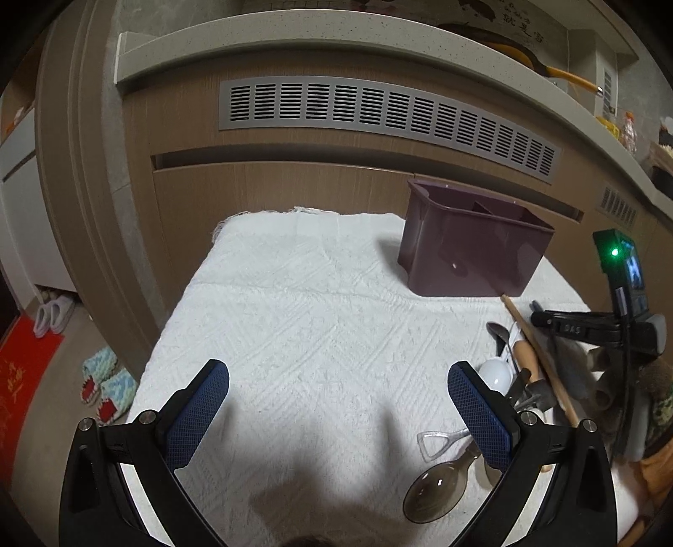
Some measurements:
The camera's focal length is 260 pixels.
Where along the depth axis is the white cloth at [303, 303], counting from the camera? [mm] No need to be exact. 248mm
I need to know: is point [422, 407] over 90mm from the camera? yes
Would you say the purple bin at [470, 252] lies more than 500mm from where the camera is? no
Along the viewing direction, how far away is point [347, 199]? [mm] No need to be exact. 392mm
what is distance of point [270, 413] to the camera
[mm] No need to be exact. 159mm
